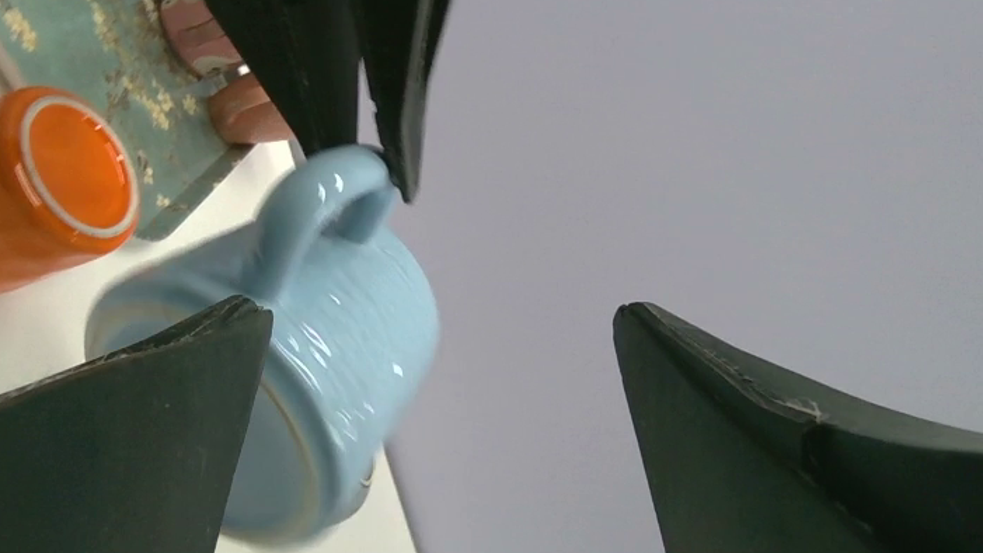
Would a gripper entering from the left border of the photo reach the tray at pixel (x=52, y=6) sooner than one entering from the right border? -> yes
Which image half, left or right, should the arm drop a lid in so it shares a side with the handle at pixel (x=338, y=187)? -> left
If this photo were cropped to just its left half, would most of the handle survive the crop? -> yes
